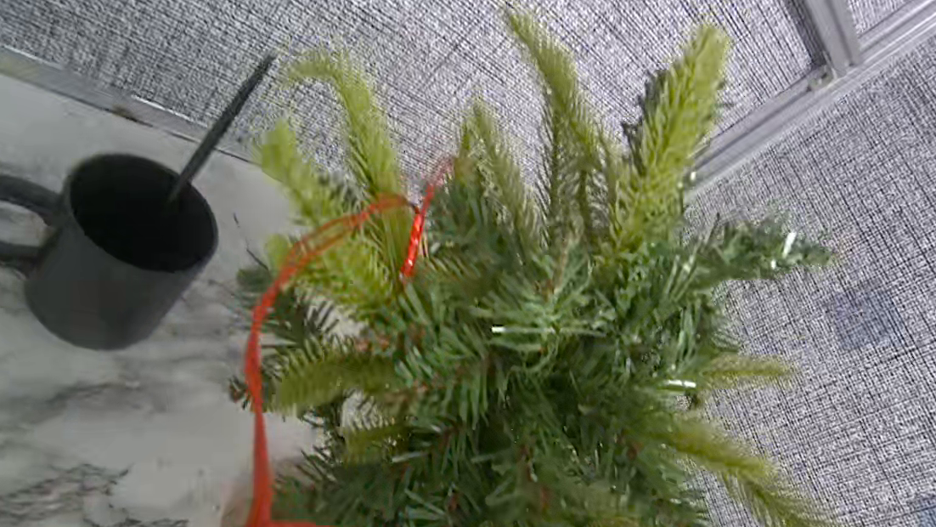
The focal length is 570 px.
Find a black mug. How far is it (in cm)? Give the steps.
Location: (102, 297)
Endpoints: (25, 291), (147, 159)
Span in pixels = √((147 − 25)² + (291 − 159)²) = 180 px
Physical span ≈ 10.4 cm
Depth = focal length × physical span ÷ span in pixels = 570 × 10.4 ÷ 180 = 32.9 cm
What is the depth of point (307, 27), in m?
0.50
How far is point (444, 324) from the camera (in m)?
0.20
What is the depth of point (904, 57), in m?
0.69
